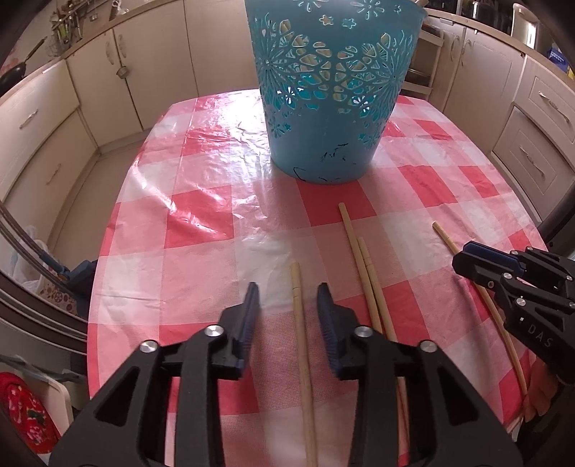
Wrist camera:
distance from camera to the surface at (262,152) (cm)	21.0
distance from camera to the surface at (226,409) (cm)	8.8
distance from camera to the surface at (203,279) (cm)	13.4
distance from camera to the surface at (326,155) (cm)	15.7
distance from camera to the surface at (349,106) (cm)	11.9
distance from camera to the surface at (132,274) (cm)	13.2
